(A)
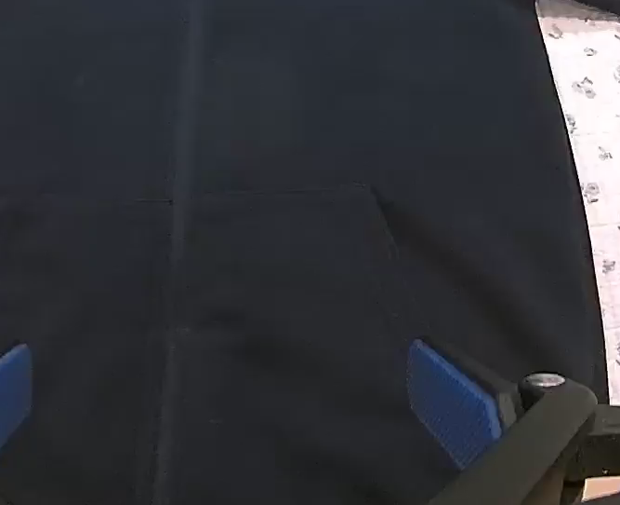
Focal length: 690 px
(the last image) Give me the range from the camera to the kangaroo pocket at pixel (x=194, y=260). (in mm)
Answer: about 399 mm
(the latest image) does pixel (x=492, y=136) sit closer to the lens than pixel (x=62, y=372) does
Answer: no
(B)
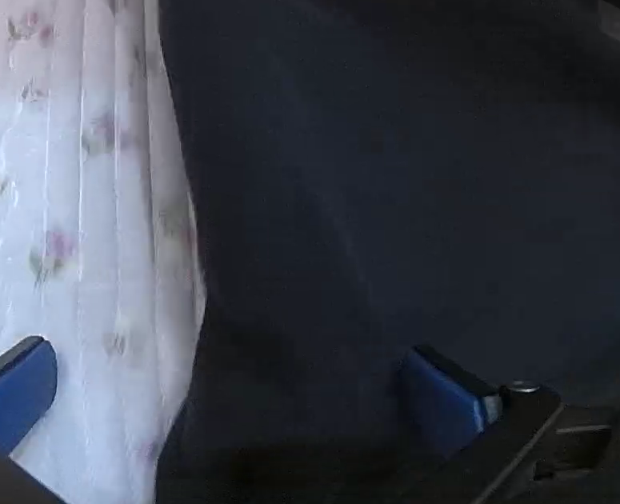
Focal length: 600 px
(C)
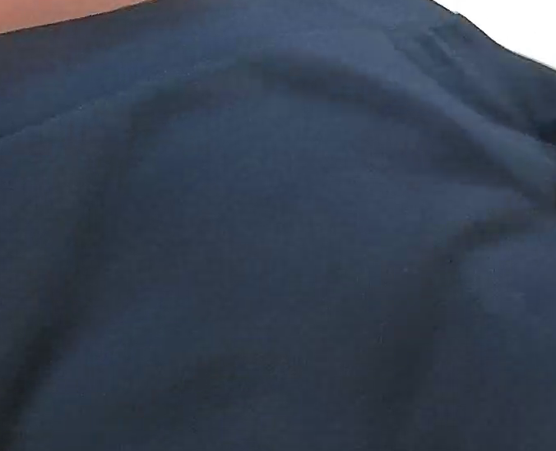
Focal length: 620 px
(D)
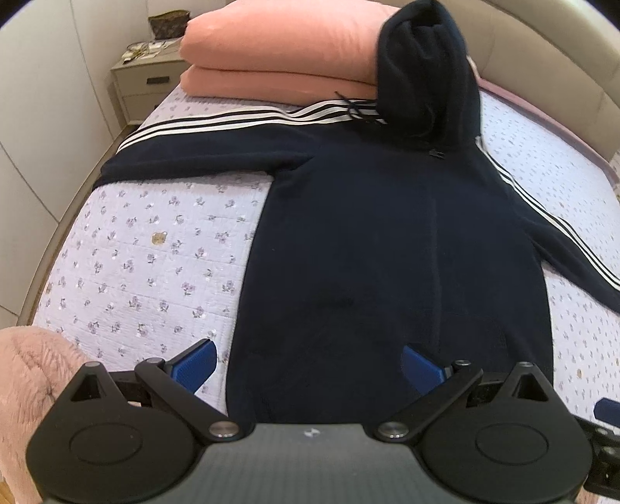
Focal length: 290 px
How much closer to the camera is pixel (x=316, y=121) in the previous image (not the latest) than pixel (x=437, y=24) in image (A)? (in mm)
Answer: 226 mm
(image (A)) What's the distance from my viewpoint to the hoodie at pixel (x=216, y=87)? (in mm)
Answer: about 444 mm
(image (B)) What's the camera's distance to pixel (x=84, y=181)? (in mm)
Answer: about 171 mm
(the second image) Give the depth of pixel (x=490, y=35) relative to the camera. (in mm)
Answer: about 196 mm
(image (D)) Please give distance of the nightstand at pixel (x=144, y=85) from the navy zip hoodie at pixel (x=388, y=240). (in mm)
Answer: about 1257 mm
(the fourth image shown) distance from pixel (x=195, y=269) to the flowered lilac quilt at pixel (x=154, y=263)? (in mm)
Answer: about 66 mm
